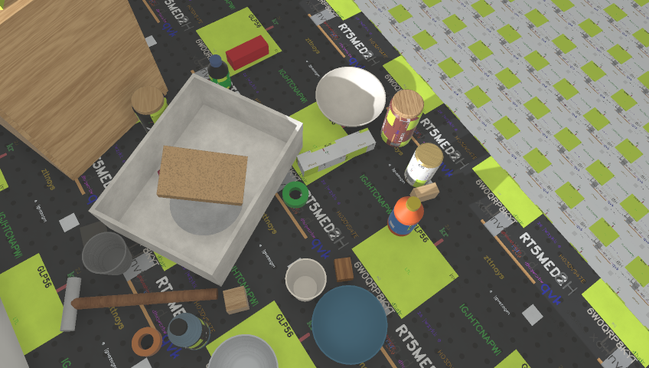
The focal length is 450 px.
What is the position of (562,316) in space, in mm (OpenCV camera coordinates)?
(543, 302, 1032)

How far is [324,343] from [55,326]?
1.892 ft

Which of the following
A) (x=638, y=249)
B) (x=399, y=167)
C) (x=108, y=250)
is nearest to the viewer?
(x=108, y=250)

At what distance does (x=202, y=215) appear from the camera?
42.30 inches

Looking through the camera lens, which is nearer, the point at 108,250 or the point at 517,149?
the point at 108,250

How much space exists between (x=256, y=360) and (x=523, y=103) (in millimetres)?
1910

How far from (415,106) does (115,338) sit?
83.7 cm

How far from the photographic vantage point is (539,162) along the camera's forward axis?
7.022ft

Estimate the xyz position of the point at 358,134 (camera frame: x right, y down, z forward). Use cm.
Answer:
(8.7, -12.6, 115.0)

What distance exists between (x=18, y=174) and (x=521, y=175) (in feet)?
6.382

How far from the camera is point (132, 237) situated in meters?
0.994

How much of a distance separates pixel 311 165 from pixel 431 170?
0.286 meters

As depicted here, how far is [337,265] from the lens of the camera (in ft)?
3.363

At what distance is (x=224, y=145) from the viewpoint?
1.156 metres

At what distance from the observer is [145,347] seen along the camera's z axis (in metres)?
0.959

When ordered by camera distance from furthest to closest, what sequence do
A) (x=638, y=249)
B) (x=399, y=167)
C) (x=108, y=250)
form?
(x=638, y=249) > (x=399, y=167) > (x=108, y=250)

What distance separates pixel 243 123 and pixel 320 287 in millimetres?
480

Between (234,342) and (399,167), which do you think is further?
(399,167)

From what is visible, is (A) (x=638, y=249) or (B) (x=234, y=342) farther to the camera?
(A) (x=638, y=249)

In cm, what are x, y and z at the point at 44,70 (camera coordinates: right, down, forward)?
(-52.7, -21.2, 85.0)

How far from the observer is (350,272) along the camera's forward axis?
1020 mm

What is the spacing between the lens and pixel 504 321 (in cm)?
102.1

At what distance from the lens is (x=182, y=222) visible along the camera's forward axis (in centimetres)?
105.1
